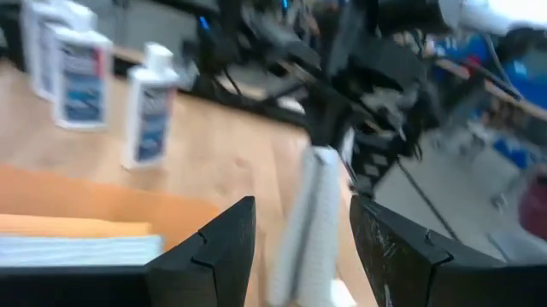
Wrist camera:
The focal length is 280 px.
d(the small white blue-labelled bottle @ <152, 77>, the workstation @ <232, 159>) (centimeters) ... 21.9
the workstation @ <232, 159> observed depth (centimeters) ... 52.0
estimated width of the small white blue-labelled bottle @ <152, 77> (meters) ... 0.056
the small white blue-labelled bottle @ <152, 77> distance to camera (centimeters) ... 34.0
